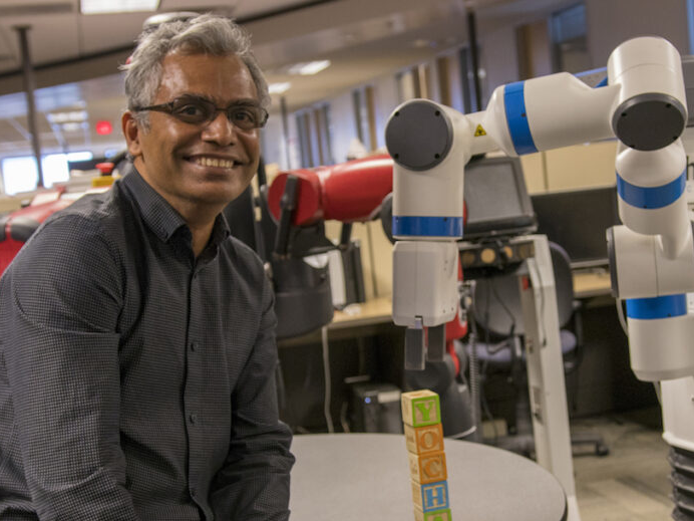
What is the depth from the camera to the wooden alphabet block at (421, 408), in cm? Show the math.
Edges: (401, 408), (440, 408)
Actual size across the line of sight ≈ 5.3 cm
Size in pixels = 440 − 401 = 39 px
Focal length ≈ 850 px
Distance = focal length × actual size ÷ size in pixels = 850 × 5.3 ÷ 39 = 115.5 cm
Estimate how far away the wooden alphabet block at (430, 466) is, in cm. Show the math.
Edges: (409, 468), (447, 468)
Actual size across the line of sight ≈ 5.2 cm
Size in pixels = 447 − 409 = 38 px
Distance = focal length × actual size ÷ size in pixels = 850 × 5.2 ÷ 38 = 116.3 cm
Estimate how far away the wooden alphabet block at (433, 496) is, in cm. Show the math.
Edges: (412, 496), (449, 496)
Actual size across the line of sight ≈ 5.0 cm
Size in pixels = 449 − 412 = 37 px
Distance = focal length × actual size ÷ size in pixels = 850 × 5.0 ÷ 37 = 114.9 cm
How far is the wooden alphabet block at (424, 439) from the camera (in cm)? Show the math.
Edges: (405, 439), (443, 439)
Actual size across the line of sight ≈ 5.2 cm
Size in pixels = 443 − 405 = 38 px
Distance = focal length × actual size ÷ size in pixels = 850 × 5.2 ÷ 38 = 116.3 cm
